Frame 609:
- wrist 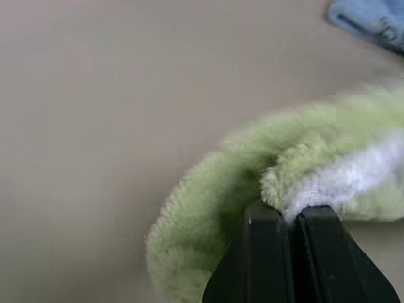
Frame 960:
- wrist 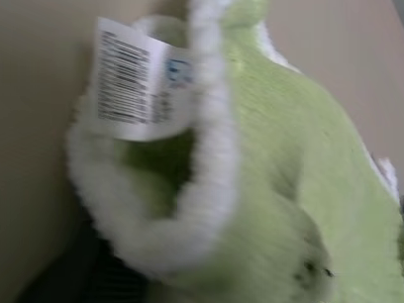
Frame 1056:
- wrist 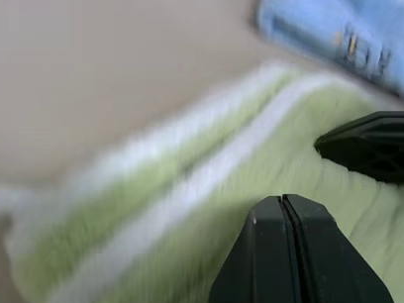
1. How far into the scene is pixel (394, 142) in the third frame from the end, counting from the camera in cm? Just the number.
9.9
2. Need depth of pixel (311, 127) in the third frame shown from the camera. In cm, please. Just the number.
15.6
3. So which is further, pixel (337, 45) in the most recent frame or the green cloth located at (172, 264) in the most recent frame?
pixel (337, 45) in the most recent frame
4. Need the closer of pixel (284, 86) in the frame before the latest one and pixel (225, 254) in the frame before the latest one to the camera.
pixel (225, 254) in the frame before the latest one
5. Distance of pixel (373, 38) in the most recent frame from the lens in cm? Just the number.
37.5
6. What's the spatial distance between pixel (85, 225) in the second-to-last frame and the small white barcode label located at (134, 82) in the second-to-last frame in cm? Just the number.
3.0
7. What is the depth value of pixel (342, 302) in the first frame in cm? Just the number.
5.9
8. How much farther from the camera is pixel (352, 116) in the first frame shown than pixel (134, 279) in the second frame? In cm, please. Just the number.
3.2
